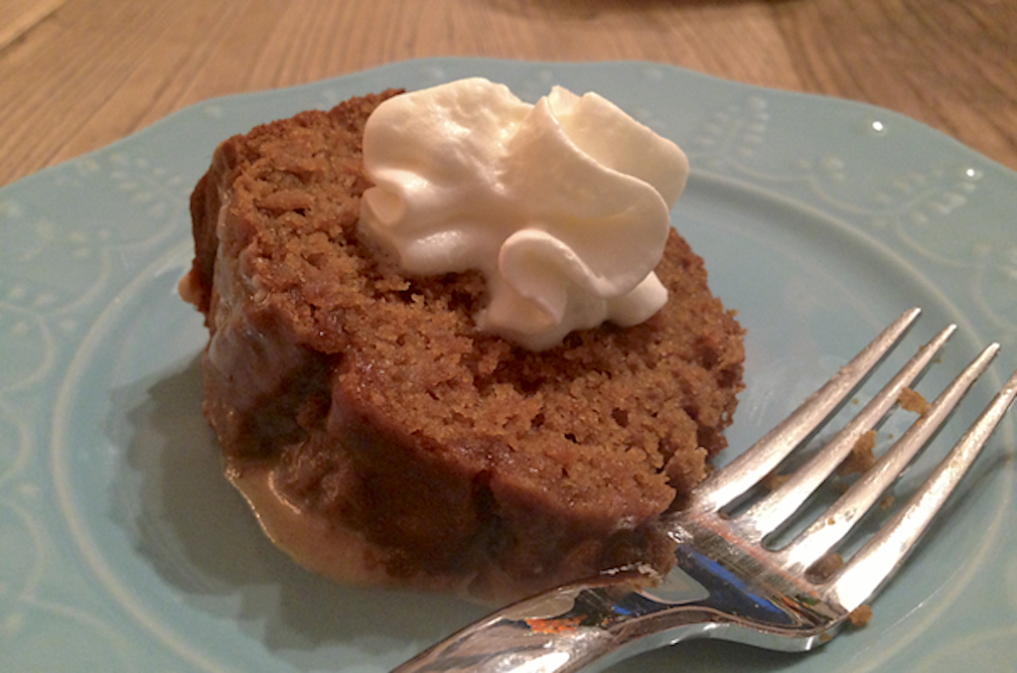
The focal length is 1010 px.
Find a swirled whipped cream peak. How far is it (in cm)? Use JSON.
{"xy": [524, 202], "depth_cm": 14.9}
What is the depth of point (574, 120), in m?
0.155
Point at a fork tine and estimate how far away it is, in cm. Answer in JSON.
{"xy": [797, 424], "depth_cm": 16.1}
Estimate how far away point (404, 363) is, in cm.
14.1
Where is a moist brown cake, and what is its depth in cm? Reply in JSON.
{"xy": [433, 388], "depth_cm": 14.0}
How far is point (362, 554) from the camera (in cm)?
14.7
